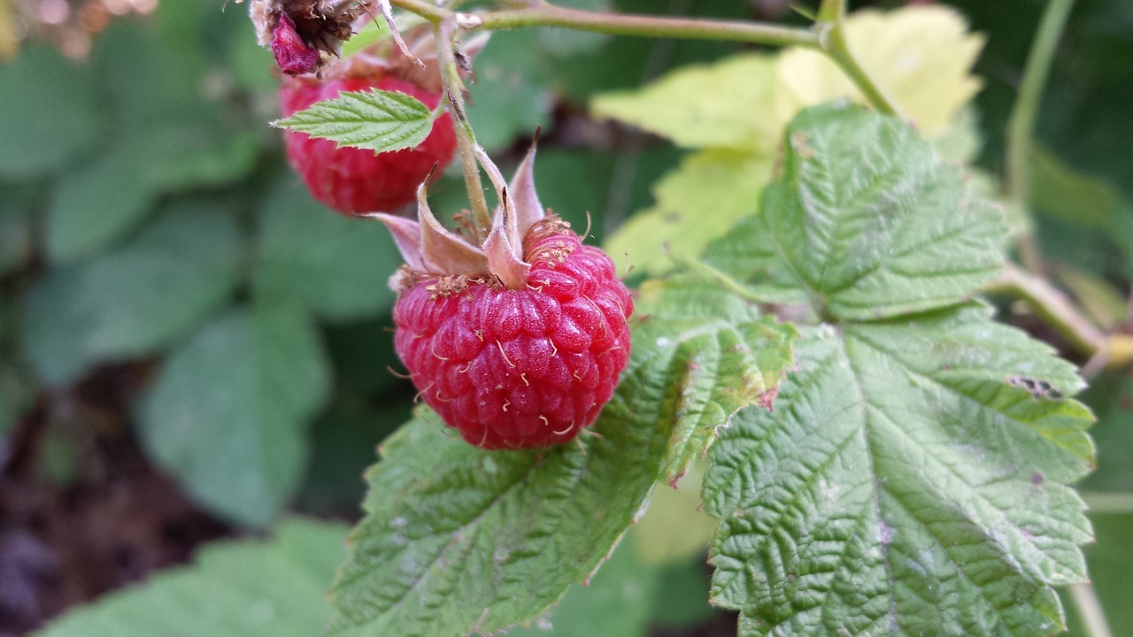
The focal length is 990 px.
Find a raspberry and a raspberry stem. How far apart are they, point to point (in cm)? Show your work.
Raspberry: pixel (509, 319), depth ≈ 7.0 cm
Raspberry stem: pixel (462, 127), depth ≈ 6.7 cm
Offset across the image ≈ 1.4 cm
Depth offset = 7.0 − 6.7 = 0.3 cm
Distance = √(offset across the image² + depth offset²) = √(1.4² + 0.3²) = 1.4 cm
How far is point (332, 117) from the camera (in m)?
0.068
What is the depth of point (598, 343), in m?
0.071
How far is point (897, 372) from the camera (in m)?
0.083
